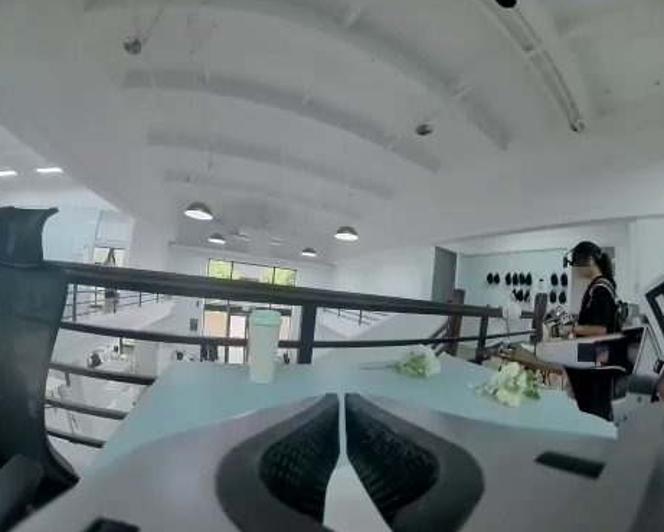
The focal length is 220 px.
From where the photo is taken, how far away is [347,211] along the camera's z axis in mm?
5737

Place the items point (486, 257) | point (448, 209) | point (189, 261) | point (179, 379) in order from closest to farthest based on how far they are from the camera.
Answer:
point (179, 379) → point (448, 209) → point (486, 257) → point (189, 261)

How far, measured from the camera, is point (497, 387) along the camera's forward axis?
0.48m

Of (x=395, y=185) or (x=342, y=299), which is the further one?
(x=395, y=185)

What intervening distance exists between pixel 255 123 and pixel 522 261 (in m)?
5.86

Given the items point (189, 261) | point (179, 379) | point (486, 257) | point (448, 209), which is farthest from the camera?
point (189, 261)

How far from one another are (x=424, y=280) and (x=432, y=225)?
1.15 m

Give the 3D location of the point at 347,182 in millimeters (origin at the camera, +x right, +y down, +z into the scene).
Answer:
(343, -1863, 4726)

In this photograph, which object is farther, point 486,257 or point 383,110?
point 486,257

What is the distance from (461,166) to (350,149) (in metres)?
2.09

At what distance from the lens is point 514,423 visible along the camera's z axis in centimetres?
33.3

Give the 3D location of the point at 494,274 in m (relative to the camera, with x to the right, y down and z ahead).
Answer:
(3.742, 0.123, 4.306)

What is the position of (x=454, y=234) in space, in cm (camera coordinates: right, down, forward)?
(217.1, -60.2, 357.6)

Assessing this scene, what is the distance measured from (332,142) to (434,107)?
1812 mm

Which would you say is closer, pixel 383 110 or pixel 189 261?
pixel 383 110

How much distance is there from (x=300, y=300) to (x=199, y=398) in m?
0.51

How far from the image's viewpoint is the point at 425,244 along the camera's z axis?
4.10 m

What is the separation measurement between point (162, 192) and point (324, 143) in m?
3.98

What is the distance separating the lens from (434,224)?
13.131 ft

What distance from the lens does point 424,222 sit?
4.24 meters

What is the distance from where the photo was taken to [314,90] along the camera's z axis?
2715 millimetres

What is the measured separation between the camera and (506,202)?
9.051ft

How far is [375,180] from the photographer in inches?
186.79
